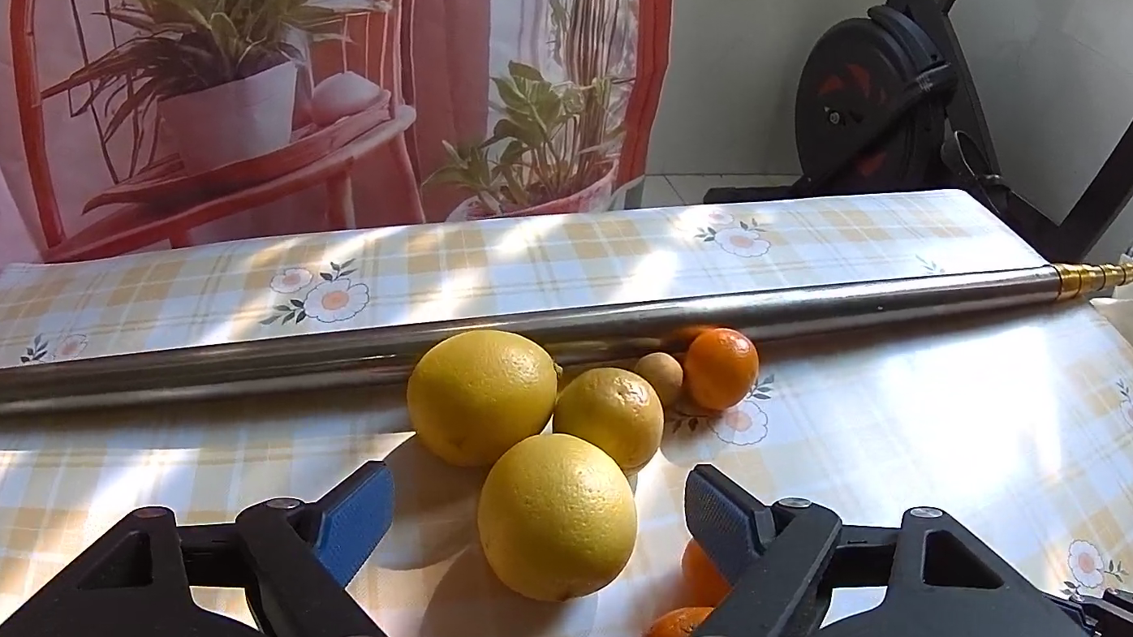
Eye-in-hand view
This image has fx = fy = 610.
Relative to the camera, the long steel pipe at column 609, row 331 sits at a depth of 281 mm.
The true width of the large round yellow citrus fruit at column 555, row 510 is 52 mm.
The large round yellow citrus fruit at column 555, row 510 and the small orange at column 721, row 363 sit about 121 mm from each other.
